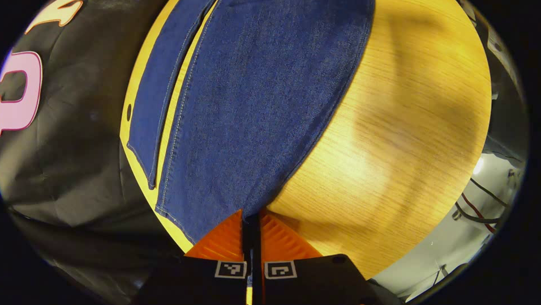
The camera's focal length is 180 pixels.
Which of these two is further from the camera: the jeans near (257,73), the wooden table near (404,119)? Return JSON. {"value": "jeans"}
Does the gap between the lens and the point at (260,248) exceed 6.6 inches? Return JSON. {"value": false}
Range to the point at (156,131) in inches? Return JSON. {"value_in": 9.7}
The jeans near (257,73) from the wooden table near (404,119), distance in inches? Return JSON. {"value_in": 4.2}
